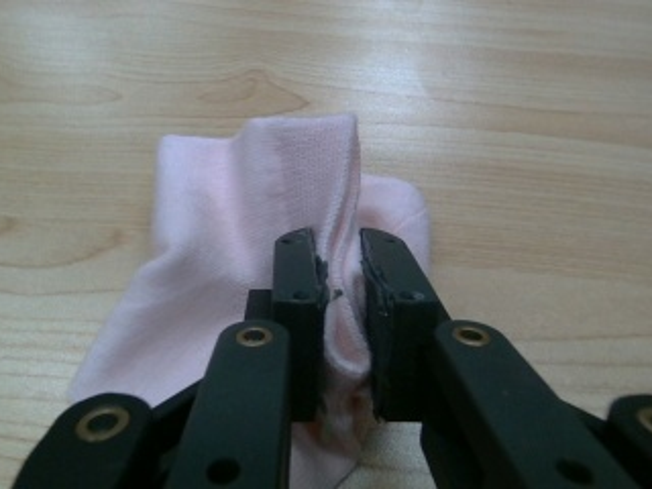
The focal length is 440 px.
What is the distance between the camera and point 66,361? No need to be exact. ~10 cm.
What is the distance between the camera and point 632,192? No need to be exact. ~14 cm.
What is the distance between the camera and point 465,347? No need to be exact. ~7 cm.
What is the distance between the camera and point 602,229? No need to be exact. ~13 cm.
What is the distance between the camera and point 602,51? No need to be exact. ~18 cm.
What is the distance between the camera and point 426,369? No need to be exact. ~7 cm.
